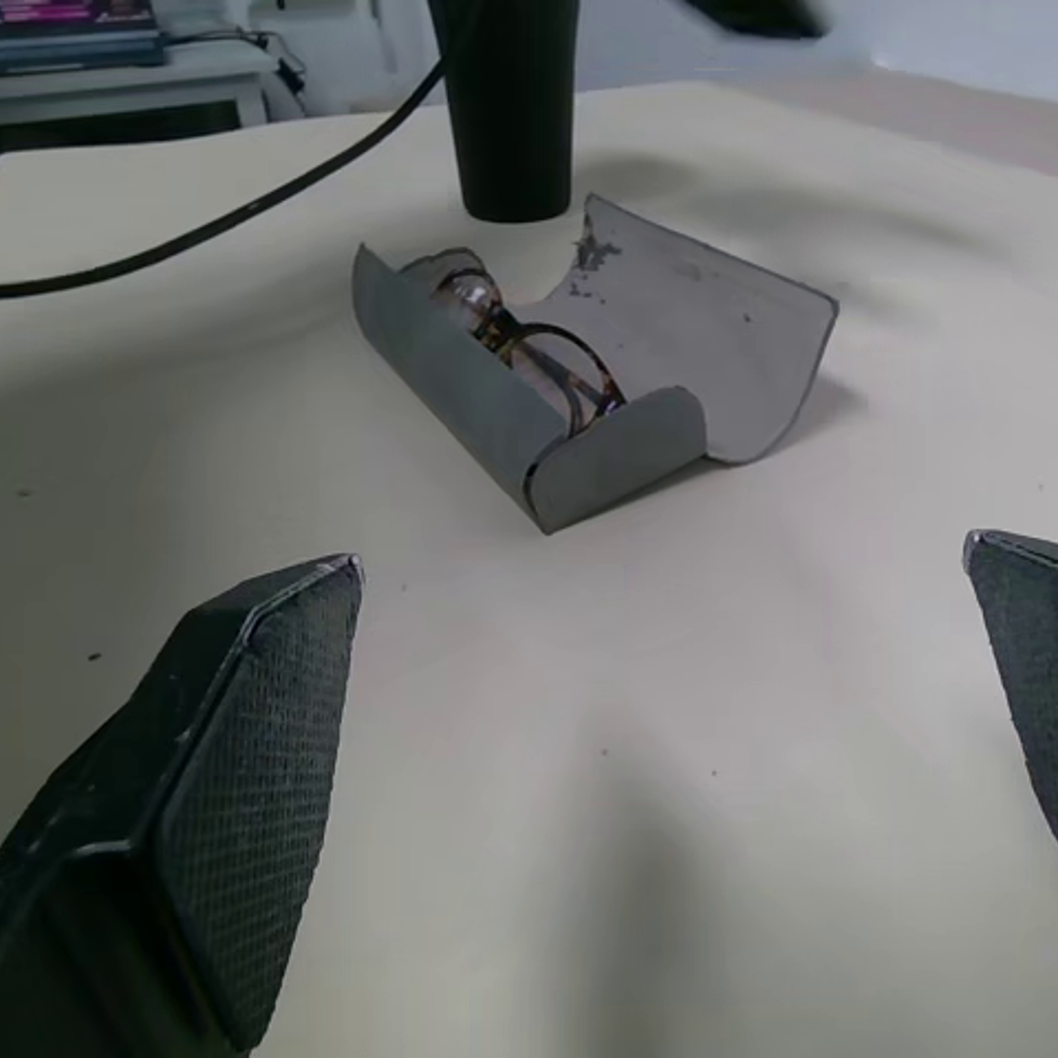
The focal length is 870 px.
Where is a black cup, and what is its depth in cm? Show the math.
Pixel: (512, 60)
Edges: (450, 111), (571, 111)
Apparent size = 571 - 450 = 121 px
True size ~ 6.2 cm
Depth = focal length * true size / apparent size = 870 * 6.2 / 121 = 44.6 cm
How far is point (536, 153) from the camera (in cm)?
44.8
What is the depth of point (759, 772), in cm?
16.9
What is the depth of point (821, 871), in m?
0.152
